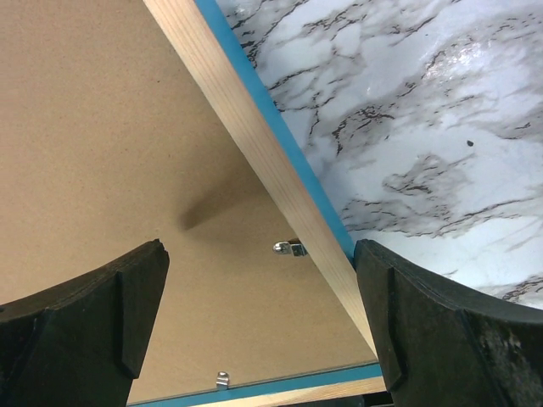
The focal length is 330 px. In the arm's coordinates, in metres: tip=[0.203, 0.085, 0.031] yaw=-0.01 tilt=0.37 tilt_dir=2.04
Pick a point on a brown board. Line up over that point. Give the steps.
Brown board: pixel (120, 158)
Going straight down, the gripper lands at: (265, 232)
Gap right in the picture ≈ -0.065 m
Gap up in the picture ≈ 0.035 m
Picture right, in the arm's axes = (cos(yaw), sin(yaw)) = (cos(-0.01), sin(-0.01)) = (1.000, -0.010)
Picture up, in the arm's axes = (-sin(yaw), cos(yaw)) = (0.010, 1.000)
Move = gap right × picture right + gap up × picture up = -0.065 × (1.000, -0.010) + 0.035 × (0.010, 1.000) = (-0.065, 0.036) m
New position = tip + move = (0.203, 0.085) + (-0.065, 0.036) = (0.138, 0.121) m
Distance to move = √((-0.065)² + 0.036²) = 0.074 m
Lined up to begin with (within 0.02 m)? 0.074 ≥ 0.02, so no
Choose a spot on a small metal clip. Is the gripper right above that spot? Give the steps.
Small metal clip: pixel (223, 377)
Going straight down, the gripper lands at: (265, 232)
Gap right in the picture ≈ -0.033 m
Gap up in the picture ≈ -0.127 m
Picture right, in the arm's axes = (cos(yaw), sin(yaw)) = (cos(-0.01), sin(-0.01)) = (1.000, -0.010)
Picture up, in the arm's axes = (-sin(yaw), cos(yaw)) = (0.010, 1.000)
Move = gap right × picture right + gap up × picture up = -0.033 × (1.000, -0.010) + (-0.127) × (0.010, 1.000) = (-0.034, -0.127) m
New position = tip + move = (0.203, 0.085) + (-0.034, -0.127) = (0.169, -0.042) m
Distance to move = √((-0.034)² + (-0.127)²) = 0.131 m
Lined up (within 0.02 m)? 0.131 ≥ 0.02, so no
